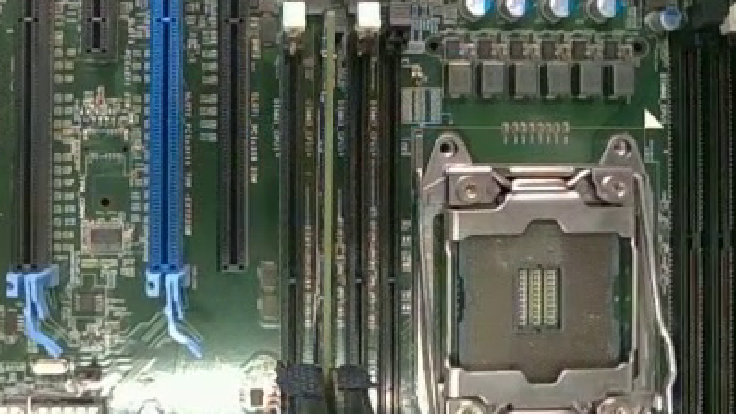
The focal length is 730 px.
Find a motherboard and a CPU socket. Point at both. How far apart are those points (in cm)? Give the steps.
Motherboard: pixel (176, 132), depth ≈ 22.4 cm
CPU socket: pixel (542, 331), depth ≈ 23.0 cm
Offset across the image ≈ 13.1 cm
Depth offset = 23.0 − 22.4 = 0.6 cm
Straight-line distance = √(offset across the image² + depth offset²) = √(13.1² + 0.6²) = 13.1 cm
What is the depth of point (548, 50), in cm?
23.3
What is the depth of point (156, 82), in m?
0.223
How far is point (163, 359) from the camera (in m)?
0.228
